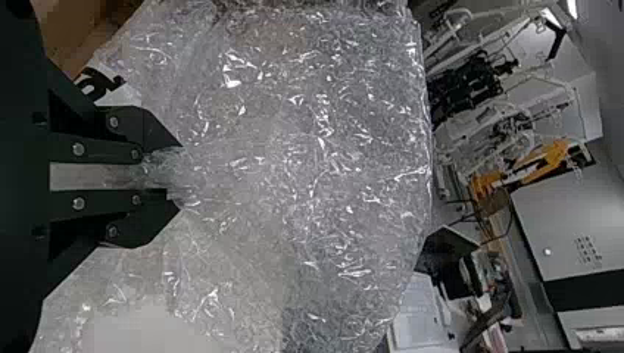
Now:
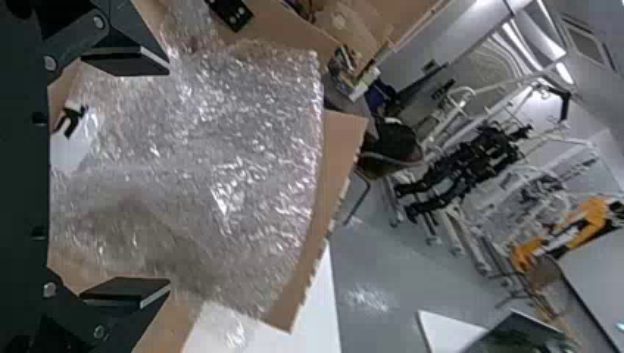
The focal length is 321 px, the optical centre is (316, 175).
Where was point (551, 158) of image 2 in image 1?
[530, 96]
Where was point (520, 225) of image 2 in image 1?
[485, 158]
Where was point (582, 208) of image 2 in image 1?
[545, 148]
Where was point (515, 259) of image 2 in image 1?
[474, 188]
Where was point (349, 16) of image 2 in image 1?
out of view
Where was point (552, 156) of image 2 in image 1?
[531, 95]
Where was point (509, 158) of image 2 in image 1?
[490, 91]
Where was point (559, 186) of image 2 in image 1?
[529, 125]
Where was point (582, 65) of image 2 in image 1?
[590, 0]
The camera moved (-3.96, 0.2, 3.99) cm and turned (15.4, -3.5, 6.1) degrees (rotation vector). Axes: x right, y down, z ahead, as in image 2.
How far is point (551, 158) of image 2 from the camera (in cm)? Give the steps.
Same point in image 1: (530, 96)
Lens distortion: small
Corrected for the turn = (530, 96) rotated by (-15.4, 3.5, -6.1) degrees = (545, 159)
Shift in x = 545 - 551 = -6 px, too small to triangulate
Depth by eye: about 511.9 cm
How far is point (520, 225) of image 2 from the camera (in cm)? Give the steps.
Same point in image 1: (485, 158)
Lens distortion: small
Corrected for the turn = (485, 158) rotated by (-15.4, 3.5, -6.1) degrees = (515, 226)
Shift in x = 515 - 520 = -5 px, too small to triangulate
Depth by eye: about 444.4 cm
